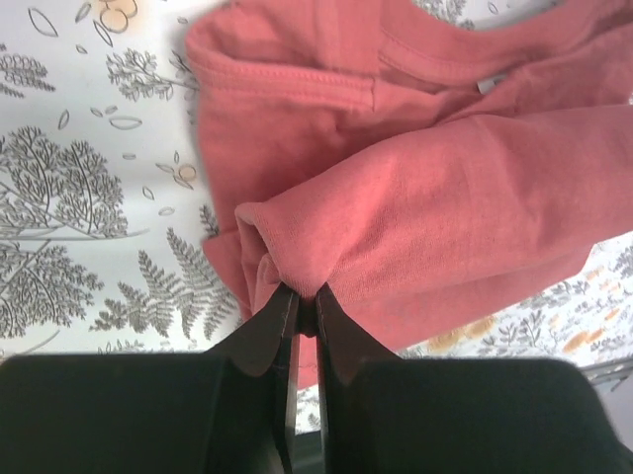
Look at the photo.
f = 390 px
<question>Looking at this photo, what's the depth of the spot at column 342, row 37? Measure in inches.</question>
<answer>6.1</answer>
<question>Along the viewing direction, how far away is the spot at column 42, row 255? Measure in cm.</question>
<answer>16.7</answer>
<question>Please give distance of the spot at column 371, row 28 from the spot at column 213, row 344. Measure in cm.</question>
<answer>19.2</answer>
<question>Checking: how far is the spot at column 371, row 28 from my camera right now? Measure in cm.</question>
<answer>16.0</answer>
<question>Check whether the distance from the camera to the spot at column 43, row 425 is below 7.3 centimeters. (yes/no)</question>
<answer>Yes</answer>
